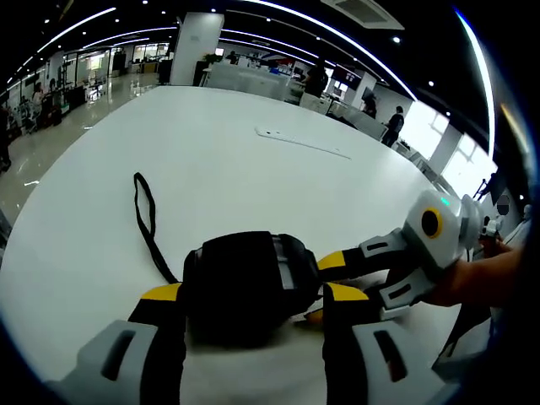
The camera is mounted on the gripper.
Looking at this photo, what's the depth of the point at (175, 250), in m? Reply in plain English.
Measured from the camera, the point at (175, 250) is 0.15m away.
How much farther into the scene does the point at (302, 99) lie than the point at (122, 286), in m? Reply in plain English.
The point at (302, 99) sits deeper in the scene than the point at (122, 286), by 2.39m.
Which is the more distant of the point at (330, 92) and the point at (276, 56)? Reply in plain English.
When the point at (330, 92) and the point at (276, 56) are compared by camera distance, the farther is the point at (276, 56).
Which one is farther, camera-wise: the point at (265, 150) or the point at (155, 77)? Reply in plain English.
Measured from the camera, the farther of the point at (265, 150) and the point at (155, 77) is the point at (155, 77).
